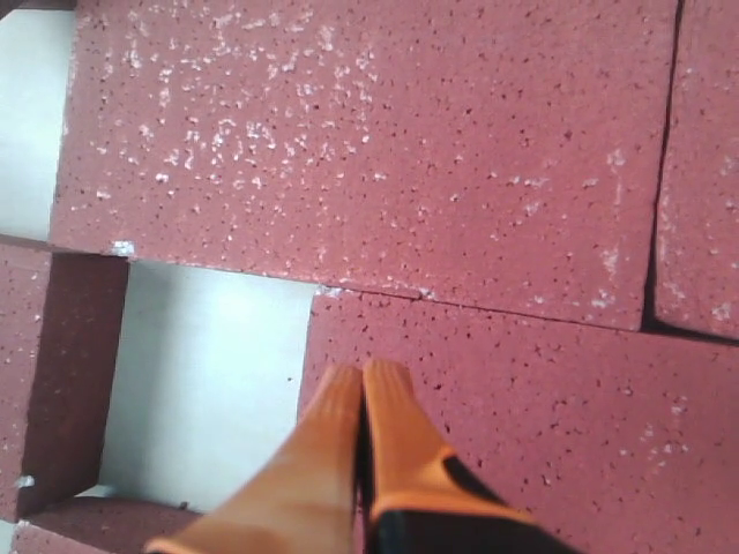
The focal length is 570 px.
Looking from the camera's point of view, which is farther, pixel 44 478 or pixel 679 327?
pixel 44 478

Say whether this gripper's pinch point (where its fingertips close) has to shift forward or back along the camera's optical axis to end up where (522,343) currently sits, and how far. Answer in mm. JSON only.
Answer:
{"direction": "forward", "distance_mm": 69}

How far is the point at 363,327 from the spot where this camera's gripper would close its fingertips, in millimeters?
86

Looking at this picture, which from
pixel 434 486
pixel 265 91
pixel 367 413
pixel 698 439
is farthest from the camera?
pixel 265 91

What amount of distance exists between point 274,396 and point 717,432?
17.5 centimetres

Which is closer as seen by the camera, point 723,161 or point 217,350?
point 723,161

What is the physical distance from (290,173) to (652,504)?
16.4 cm

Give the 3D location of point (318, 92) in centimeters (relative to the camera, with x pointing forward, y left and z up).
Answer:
(21.5, 1.8, 6.1)

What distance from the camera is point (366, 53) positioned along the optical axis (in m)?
0.210

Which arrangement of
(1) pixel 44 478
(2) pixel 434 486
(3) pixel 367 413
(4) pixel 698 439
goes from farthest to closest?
(1) pixel 44 478 → (4) pixel 698 439 → (3) pixel 367 413 → (2) pixel 434 486

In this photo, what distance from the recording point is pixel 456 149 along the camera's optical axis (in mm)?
199

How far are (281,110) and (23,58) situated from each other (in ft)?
0.446

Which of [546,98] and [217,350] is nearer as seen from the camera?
[546,98]

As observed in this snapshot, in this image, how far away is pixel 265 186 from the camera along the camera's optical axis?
0.220m

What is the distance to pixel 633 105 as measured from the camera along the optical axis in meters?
0.183

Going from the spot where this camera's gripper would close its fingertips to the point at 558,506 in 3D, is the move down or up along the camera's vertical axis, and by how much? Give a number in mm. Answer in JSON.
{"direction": "down", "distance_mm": 49}

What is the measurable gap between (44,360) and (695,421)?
25.0cm

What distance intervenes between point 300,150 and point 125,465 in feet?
0.611

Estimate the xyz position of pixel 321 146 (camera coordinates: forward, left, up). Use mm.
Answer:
(214, 17, 41)

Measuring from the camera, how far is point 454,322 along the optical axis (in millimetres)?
197

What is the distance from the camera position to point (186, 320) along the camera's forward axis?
0.914 ft

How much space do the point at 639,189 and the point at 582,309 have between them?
0.042 metres

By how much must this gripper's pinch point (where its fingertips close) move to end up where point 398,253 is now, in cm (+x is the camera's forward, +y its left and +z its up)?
(8.3, -1.2, 3.2)

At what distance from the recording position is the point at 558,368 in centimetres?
18.6

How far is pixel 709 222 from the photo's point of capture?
0.175 metres

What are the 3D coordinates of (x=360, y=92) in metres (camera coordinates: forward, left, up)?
(0.210, 0.002, 0.059)

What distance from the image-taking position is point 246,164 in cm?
22.3
